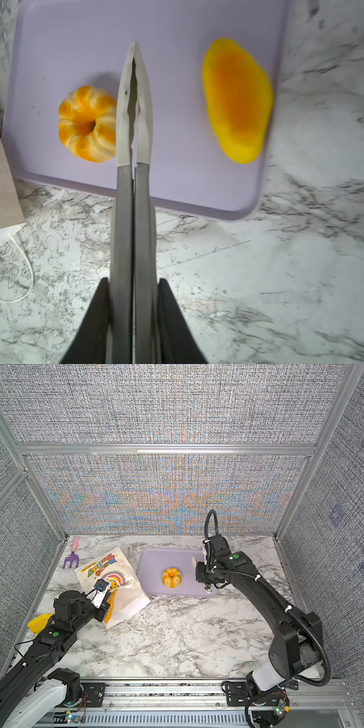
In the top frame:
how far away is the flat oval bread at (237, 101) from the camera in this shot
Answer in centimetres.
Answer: 22.1
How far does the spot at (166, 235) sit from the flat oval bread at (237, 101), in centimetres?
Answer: 16.9
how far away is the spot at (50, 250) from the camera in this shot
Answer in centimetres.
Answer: 28.4
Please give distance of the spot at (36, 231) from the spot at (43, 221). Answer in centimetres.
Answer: 2.2
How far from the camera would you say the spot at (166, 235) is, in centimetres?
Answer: 27.2
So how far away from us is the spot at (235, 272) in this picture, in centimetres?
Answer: 26.7
